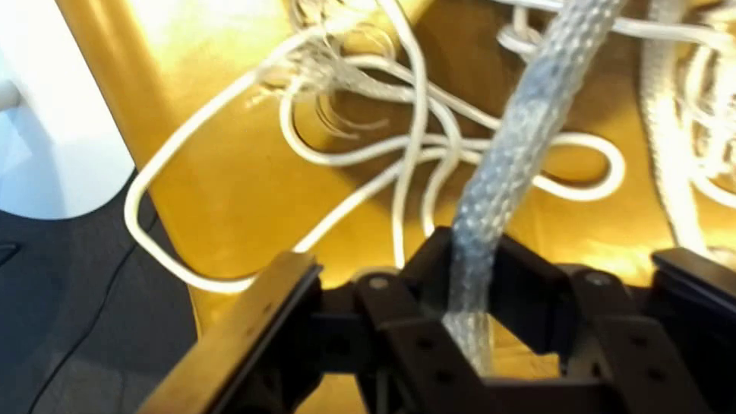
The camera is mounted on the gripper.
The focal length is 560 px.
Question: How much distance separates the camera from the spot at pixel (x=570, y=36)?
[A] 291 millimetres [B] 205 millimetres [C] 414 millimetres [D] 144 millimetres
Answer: D

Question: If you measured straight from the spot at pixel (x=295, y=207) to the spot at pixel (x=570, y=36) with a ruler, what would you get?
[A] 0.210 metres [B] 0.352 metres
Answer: A

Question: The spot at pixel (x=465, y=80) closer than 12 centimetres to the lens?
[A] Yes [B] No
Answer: B

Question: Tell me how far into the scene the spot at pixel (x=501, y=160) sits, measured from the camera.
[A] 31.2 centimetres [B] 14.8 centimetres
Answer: B

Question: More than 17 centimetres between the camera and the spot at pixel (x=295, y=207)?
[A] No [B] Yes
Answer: B

